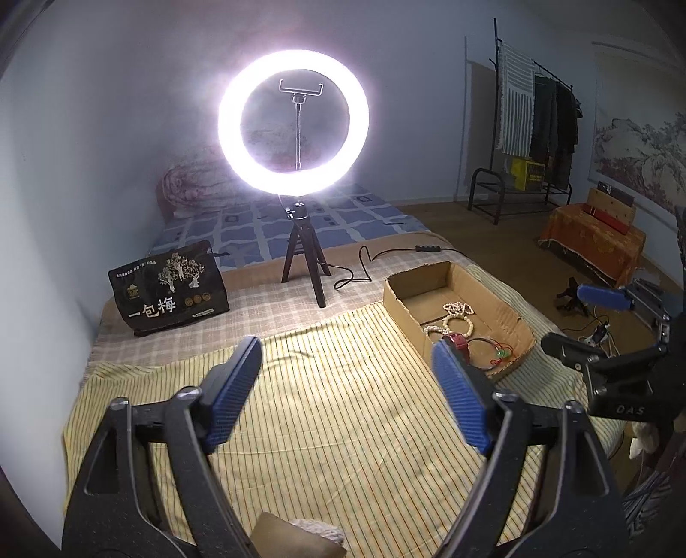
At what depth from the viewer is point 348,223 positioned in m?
0.907

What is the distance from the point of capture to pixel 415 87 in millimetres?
1536

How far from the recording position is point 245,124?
1.155 feet

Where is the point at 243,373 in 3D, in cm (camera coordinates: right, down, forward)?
(-4.1, 4.2, 9.7)

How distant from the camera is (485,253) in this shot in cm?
137.7

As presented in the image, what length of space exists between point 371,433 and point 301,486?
0.113 m

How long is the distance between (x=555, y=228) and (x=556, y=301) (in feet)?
2.083

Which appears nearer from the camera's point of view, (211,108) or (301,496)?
(301,496)

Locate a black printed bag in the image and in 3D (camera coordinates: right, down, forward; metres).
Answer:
(169, 287), at (-0.334, 0.031, 0.426)

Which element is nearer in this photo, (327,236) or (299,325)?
(299,325)

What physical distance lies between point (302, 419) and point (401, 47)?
2.093 meters

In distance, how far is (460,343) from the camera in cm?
33.7

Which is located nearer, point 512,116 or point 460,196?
point 512,116

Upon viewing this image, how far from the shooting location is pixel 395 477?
23.7 cm

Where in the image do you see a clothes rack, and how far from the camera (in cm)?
(535, 128), 156.7 cm

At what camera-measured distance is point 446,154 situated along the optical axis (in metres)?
1.907

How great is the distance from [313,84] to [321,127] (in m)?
0.079

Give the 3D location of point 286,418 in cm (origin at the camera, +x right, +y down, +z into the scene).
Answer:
(-7.7, 19.7, 30.9)

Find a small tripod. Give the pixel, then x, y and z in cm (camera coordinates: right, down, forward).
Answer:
(312,260), at (-6.1, -2.0, 50.6)

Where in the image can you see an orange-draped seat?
(596, 245)

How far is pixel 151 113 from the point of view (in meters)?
0.815
